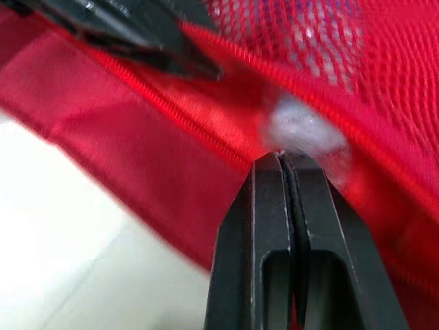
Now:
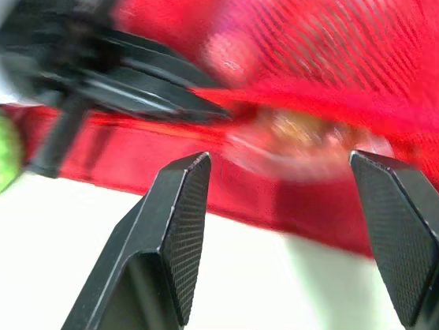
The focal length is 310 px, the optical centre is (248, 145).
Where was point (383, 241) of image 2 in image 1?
on the gripper
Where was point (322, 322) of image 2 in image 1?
out of view
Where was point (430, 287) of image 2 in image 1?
on the gripper
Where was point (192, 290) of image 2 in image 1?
on the gripper
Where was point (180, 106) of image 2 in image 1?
moved
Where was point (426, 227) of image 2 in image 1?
on the gripper
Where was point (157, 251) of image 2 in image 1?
on the gripper
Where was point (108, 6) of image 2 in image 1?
out of view
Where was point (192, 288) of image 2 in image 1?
on the gripper
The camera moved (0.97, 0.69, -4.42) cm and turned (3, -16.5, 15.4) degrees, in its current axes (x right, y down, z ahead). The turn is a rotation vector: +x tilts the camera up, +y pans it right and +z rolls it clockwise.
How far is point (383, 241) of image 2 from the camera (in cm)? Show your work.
Match in image 1: it moves with the camera, so can't triangulate
Depth by eye ≈ 7.9 cm
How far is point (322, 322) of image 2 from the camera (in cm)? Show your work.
Match in image 1: out of view, so can't triangulate
Depth by eye ≈ 14.1 cm
